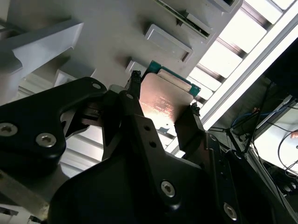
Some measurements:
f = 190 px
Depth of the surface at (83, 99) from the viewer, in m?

0.094 m

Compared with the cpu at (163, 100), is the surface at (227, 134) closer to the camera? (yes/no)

no

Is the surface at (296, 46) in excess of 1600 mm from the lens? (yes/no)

no

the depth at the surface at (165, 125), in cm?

15.8 cm

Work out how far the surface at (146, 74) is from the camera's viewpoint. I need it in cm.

13.4 cm

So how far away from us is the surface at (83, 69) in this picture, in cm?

22.9 cm

